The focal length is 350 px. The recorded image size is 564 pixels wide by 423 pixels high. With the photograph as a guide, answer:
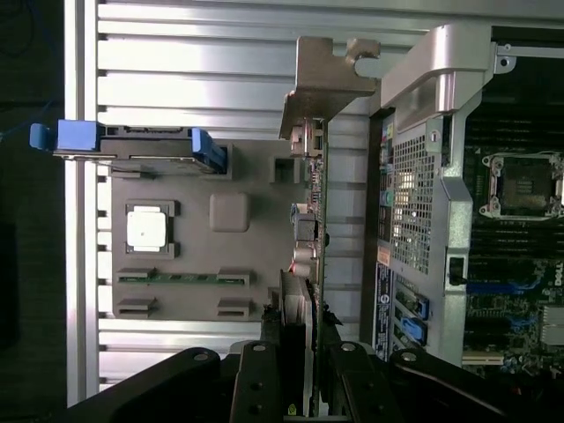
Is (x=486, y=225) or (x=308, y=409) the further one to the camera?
(x=486, y=225)

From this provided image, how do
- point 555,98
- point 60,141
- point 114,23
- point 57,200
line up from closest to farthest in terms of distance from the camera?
point 60,141 < point 555,98 < point 114,23 < point 57,200

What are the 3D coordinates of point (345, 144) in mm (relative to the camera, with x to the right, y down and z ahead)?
(74, -82, 402)

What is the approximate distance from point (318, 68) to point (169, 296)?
0.35 meters

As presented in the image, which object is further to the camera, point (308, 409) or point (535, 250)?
point (535, 250)

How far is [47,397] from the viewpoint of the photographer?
1.28 m

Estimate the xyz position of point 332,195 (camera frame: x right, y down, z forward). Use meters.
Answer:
(0.060, -0.024, 0.405)

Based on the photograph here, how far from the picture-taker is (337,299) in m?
0.41

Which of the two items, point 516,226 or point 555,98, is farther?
point 516,226

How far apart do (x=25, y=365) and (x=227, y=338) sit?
1308 millimetres

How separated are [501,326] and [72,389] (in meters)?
0.51

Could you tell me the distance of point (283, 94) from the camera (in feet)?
1.30

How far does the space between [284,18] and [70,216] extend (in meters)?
0.33

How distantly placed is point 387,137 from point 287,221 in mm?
142

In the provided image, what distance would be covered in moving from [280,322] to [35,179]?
1.43 m

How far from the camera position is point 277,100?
0.40 m

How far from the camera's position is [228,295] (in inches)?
15.82

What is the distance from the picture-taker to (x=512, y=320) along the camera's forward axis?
0.40m

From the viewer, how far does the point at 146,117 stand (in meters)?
0.40

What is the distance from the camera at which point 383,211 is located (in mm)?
374

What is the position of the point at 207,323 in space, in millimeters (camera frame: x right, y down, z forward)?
(-88, 129, 412)

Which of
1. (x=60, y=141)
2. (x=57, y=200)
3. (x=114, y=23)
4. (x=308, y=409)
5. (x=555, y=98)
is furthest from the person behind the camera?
(x=57, y=200)

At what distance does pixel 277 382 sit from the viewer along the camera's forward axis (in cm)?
8.6
